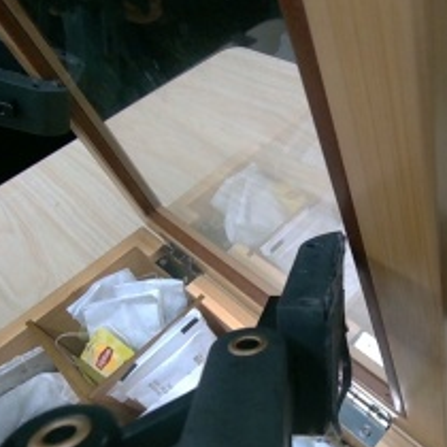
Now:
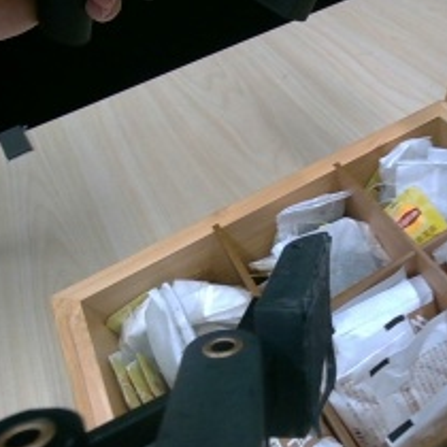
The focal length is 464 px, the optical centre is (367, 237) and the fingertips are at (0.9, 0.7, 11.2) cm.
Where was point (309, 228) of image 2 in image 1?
[1, 393]
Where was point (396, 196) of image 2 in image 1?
[90, 340]
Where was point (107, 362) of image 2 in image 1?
out of view
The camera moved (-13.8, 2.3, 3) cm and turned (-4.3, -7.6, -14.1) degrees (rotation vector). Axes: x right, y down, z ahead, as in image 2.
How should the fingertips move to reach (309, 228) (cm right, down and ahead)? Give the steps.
Same point in image 1: (1, 393)
Lens distortion: small
Without the rotation = (1, 393) rotated by (4.3, 7.6, 14.1) degrees = (76, 267)
Parallax in x = 76 - 309 = -233 px
Pixels from centre = 76 - 367 = -291 px
Depth = (focal length · move right - pixels from centre · move ahead) / parallax = (464 · (-13.8) - (-291) · 3) / (-233) = (-6403.2 - (-873)) / (-233) = -5530.2 / (-233) = 23.7 cm
Right of the camera = (x - centre x) · depth / focal length = (309 - 367) · 23.7 / 464 = -3.0 cm
Down from the camera = (y - centre y) · depth / focal length = (228 - 237) · 23.7 / 464 = -0.5 cm
From the fingertips = (right, down, depth) - fingertips = (-3.0, -0.5, 23.7) - (0.9, 0.7, 11.2) = (-3.9, -1.2, 12.5) cm
Would the fingertips close on that exact spot? no
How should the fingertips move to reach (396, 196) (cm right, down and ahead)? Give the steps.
Same point in image 1: (90, 340)
Lens distortion: small
Without the rotation = (90, 340) rotated by (4.3, 7.6, 14.1) degrees = (158, 241)
Parallax in x = 158 - 396 = -238 px
Pixels from centre = 158 - 367 = -209 px
Depth = (focal length · move right - pixels from centre · move ahead) / parallax = (464 · (-13.8) - (-209) · 3) / (-238) = (-6403.2 - (-627)) / (-238) = -5776.2 / (-238) = 24.3 cm
Right of the camera = (x - centre x) · depth / focal length = (396 - 367) · 24.3 / 464 = 1.5 cm
Down from the camera = (y - centre y) · depth / focal length = (196 - 237) · 24.3 / 464 = -2.1 cm
From the fingertips = (right, down, depth) - fingertips = (1.5, -2.1, 24.3) - (0.9, 0.7, 11.2) = (0.6, -2.8, 13.1) cm
Would the fingertips close on that exact spot? no
